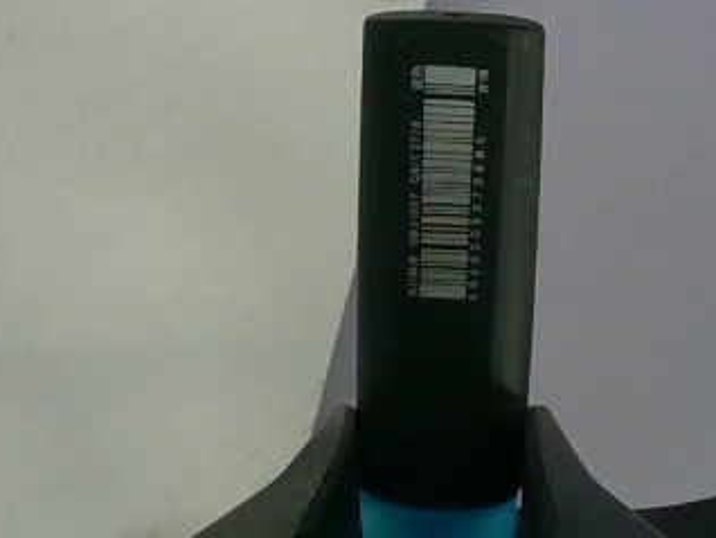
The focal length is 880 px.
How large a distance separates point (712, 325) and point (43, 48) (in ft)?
1.60

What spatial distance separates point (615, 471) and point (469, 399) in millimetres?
589

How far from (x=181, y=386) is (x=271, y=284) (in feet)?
0.33

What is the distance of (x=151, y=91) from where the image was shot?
19.61 inches

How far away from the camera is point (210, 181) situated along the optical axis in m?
0.55

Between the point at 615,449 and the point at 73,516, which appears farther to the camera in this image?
the point at 615,449

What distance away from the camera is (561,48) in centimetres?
72.1

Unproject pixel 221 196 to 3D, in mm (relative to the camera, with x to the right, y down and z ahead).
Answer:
(-82, -44, 566)

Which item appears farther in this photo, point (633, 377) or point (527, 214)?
point (633, 377)

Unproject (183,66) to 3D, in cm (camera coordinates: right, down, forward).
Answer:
(-9.4, -11.1, 51.3)

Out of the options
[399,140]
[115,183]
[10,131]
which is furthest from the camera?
[115,183]

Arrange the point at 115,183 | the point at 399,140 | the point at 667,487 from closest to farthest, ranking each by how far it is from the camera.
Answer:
1. the point at 399,140
2. the point at 115,183
3. the point at 667,487

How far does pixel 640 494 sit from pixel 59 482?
1.372ft

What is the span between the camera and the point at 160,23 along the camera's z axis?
1.611 feet

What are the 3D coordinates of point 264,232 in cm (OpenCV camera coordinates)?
(-6.1, -2.3, 61.3)

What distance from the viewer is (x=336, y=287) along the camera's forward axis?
0.71m

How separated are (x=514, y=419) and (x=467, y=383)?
0.037 feet

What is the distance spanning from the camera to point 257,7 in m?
0.55

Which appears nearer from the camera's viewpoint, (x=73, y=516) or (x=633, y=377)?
(x=73, y=516)

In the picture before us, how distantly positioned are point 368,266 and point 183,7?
16.14 inches

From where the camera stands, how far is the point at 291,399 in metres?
0.69

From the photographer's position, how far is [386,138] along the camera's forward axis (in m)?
0.12

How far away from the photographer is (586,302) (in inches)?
27.27
